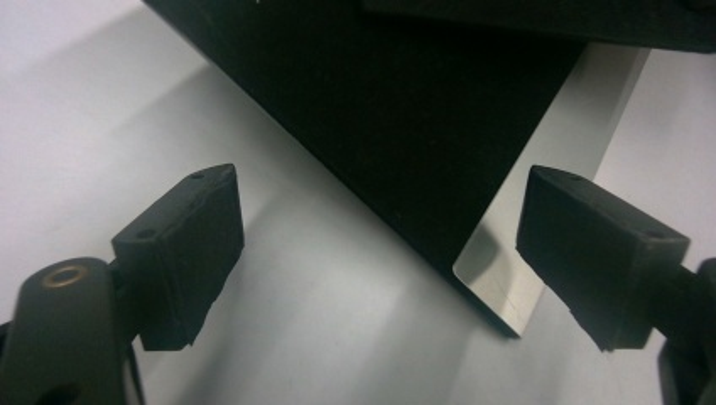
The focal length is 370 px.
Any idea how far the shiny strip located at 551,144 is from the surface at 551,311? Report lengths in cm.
Around 6.7 cm.
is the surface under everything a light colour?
yes, the surface is a pale whitish grey.
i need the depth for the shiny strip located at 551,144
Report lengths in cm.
Around 14.2 cm.
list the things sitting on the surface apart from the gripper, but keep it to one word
panel
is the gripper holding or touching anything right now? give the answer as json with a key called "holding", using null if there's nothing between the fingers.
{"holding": null}
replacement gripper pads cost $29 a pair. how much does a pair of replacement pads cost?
a pair of replacement pads costs $29.
